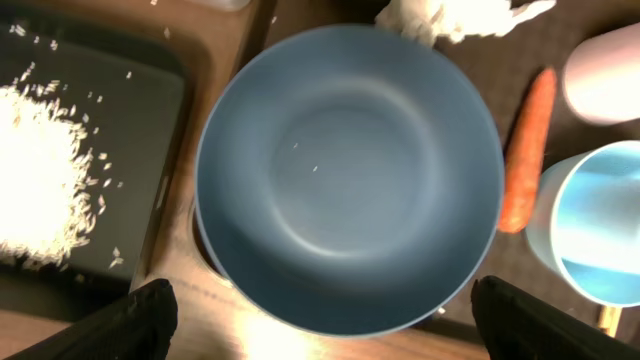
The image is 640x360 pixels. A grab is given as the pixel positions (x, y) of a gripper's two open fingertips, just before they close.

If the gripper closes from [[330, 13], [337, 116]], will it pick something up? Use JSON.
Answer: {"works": true}

